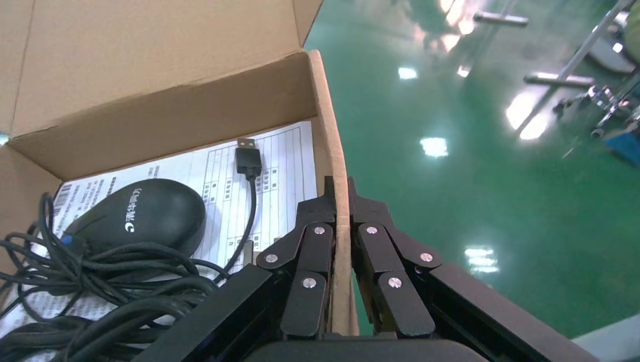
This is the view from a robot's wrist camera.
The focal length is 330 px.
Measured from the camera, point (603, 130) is 2.14m away.
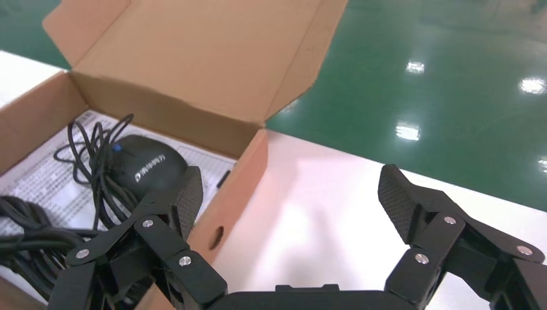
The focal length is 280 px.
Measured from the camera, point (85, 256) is 0.08m away.
